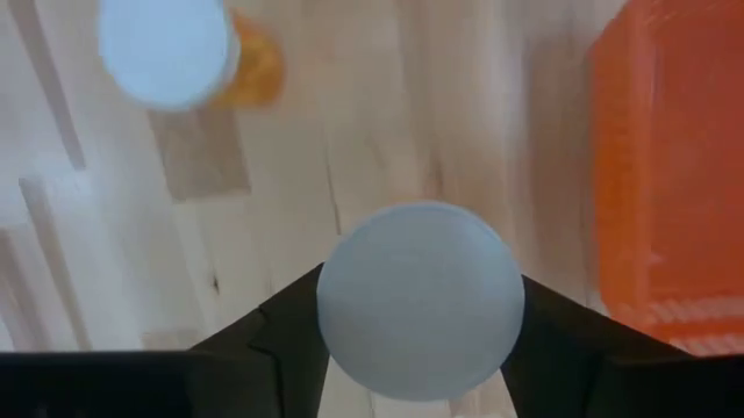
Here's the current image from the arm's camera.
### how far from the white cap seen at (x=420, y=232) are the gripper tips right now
3.6 cm.

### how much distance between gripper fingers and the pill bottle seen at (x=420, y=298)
3.2 cm.

